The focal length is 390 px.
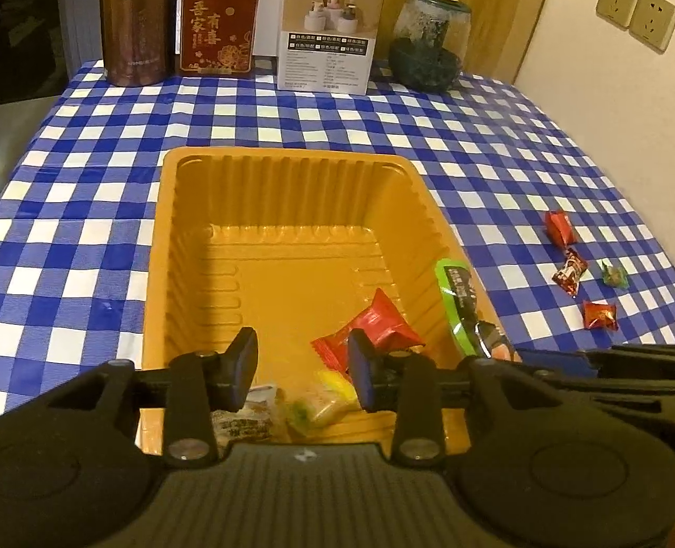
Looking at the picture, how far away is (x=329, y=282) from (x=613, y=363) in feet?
0.713

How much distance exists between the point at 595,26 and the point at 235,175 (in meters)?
0.682

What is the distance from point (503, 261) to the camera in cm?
36.6

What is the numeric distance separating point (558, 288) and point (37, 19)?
890 mm

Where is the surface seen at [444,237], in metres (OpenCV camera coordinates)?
(0.080, -0.026, 0.285)

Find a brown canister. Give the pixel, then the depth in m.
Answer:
(138, 18), 0.384 m

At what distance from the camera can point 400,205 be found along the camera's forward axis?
1.086 feet

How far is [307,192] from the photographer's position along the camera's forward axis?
1.078ft

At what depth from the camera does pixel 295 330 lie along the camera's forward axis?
279 mm

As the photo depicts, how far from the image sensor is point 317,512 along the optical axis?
50 mm

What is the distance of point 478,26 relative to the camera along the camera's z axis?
24.09 inches

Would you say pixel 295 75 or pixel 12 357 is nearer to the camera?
pixel 12 357

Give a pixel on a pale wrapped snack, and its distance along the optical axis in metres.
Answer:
[240, 421], 0.191 metres

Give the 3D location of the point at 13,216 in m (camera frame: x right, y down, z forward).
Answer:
(-0.301, -0.048, 0.273)

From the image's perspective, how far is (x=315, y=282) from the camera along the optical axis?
0.311 metres

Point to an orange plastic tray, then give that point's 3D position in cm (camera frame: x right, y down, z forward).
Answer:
(288, 156), at (-3.9, -9.4, 30.5)

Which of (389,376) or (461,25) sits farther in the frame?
(461,25)

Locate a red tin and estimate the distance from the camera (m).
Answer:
[220, 21], 0.434 m

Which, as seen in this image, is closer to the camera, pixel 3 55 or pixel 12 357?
pixel 12 357

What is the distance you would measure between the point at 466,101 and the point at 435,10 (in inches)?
6.84

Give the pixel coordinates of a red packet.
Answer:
(370, 329)

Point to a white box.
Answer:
[330, 23]

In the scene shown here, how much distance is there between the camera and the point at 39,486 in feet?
0.137
